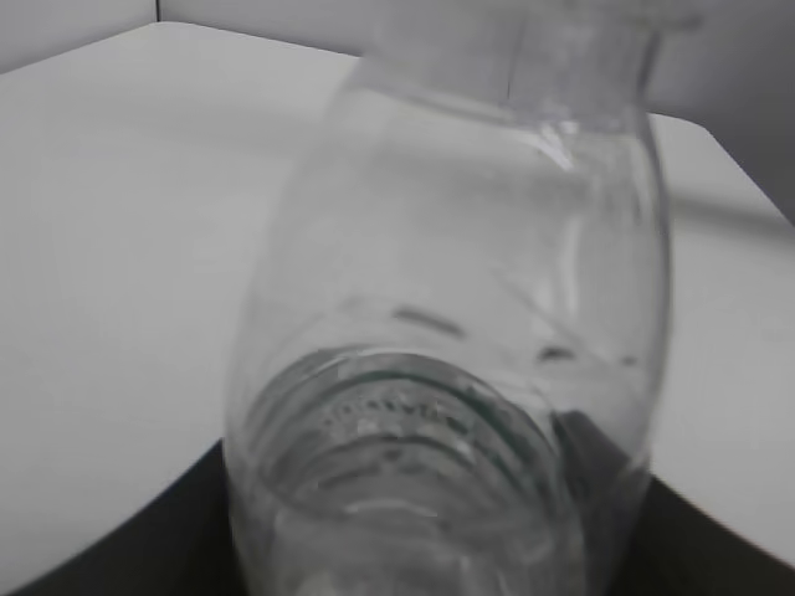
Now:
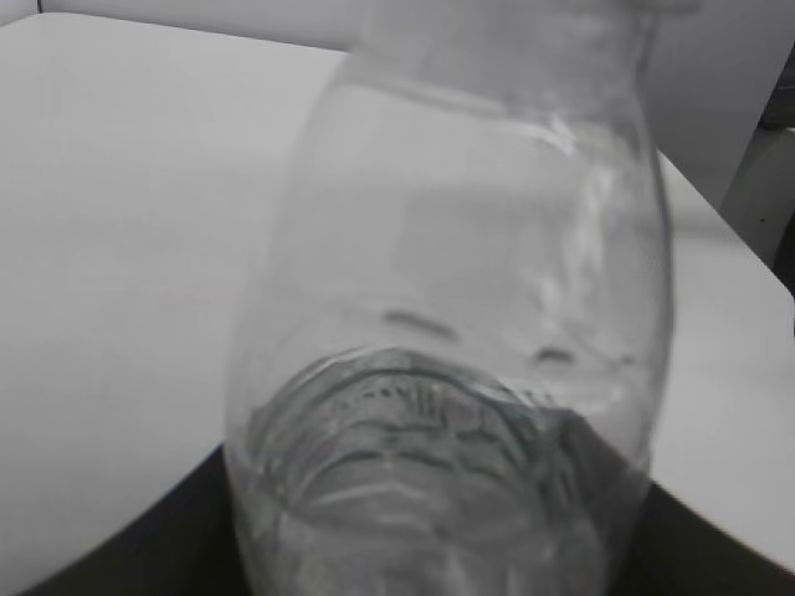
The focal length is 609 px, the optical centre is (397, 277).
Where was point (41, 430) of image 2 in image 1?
[166, 405]
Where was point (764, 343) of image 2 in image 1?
out of view
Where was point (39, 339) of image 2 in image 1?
[163, 322]
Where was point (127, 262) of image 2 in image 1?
[240, 259]
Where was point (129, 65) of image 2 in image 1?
[240, 75]
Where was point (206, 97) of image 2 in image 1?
[310, 109]
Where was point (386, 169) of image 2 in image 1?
[480, 189]
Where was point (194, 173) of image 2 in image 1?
[299, 180]
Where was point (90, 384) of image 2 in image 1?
[208, 368]
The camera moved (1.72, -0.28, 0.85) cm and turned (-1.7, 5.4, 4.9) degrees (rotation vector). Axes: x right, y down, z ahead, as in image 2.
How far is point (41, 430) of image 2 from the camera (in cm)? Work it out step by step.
Match in image 1: (166, 405)
Lens distortion: small
With the camera's turn undone = (166, 405) rotated by (1.7, -5.4, -4.9) degrees = (111, 413)
Disparity in x = 111 - 41 = 70 px
Pixels from centre = 111 - 397 = -286 px
Depth = (focal length * move right - pixels from centre * move ahead) / disparity = (609 * 1.72 - (-286) * 0.85) / 70 = (1047.48 - (-243.1)) / 70 = 1290.58 / 70 = 18.4 cm
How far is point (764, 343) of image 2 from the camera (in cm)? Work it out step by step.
Match in image 1: out of view, so can't triangulate
Estimated depth ≈ 28.0 cm
